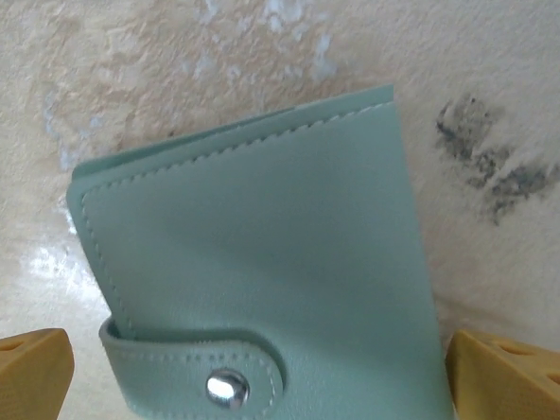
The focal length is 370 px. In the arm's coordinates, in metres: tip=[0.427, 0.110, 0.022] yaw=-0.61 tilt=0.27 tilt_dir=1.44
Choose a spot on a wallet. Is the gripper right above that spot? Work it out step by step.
Wallet: at (267, 263)
Where the gripper would land: (257, 347)
Error right in the image ≈ 0.004 m
Error up in the image ≈ 0.028 m
Image right, in the arm's axes = (cos(yaw), sin(yaw)) = (cos(-0.61), sin(-0.61)) = (0.820, -0.573)
Image up, in the arm's axes = (-sin(yaw), cos(yaw)) = (0.573, 0.820)
Move = error right × image right + error up × image up = 0.004 × (0.820, -0.573) + 0.028 × (0.573, 0.820) = (0.019, 0.021) m
Goal = tip + move = (0.427, 0.110) + (0.019, 0.021) = (0.446, 0.131) m
Length of the move = √(0.019² + 0.021²) = 0.028 m
Lined up (within 0.02 m)? 0.028 ≥ 0.02, so no
